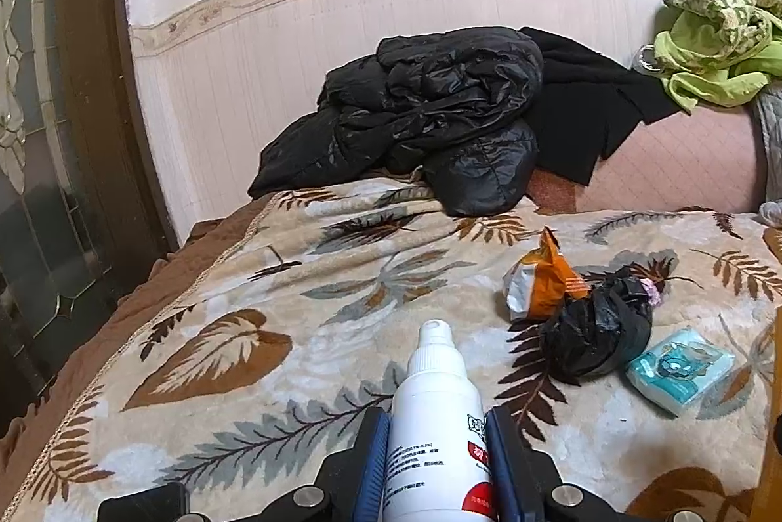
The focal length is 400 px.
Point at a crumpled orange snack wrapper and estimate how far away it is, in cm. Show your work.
Location: (540, 285)
Endpoints: (506, 301), (566, 261)
Size in pixels = √((566 - 506)² + (301 - 261)²) = 72 px
Physical size ≈ 5.7 cm
Distance = focal length · physical size / size in pixels = 400 · 5.7 / 72 = 31.7 cm
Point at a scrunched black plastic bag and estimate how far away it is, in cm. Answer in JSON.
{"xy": [596, 331], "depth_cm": 23.3}
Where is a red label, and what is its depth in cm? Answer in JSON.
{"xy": [479, 500], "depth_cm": 8.7}
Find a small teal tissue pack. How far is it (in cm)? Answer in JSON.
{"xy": [681, 367], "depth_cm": 24.3}
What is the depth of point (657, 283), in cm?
37.2
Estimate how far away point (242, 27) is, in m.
0.700
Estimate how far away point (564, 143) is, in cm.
57.7
